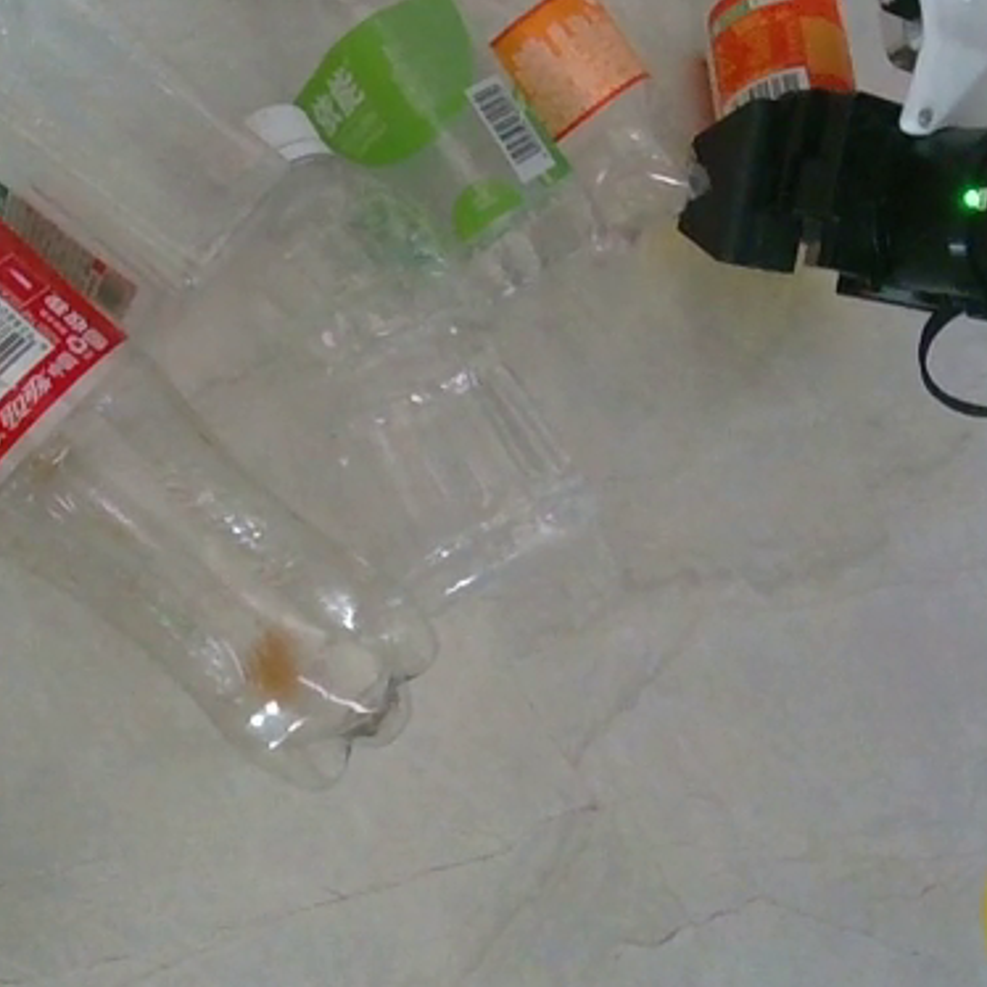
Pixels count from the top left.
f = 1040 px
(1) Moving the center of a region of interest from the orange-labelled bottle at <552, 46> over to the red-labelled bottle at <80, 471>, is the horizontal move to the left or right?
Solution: Left
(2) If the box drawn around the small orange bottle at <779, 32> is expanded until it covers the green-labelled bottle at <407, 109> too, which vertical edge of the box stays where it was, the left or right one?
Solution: Right
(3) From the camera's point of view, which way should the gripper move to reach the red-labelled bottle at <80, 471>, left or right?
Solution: Left
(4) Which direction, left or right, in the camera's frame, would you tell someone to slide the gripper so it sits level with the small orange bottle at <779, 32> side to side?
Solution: Right
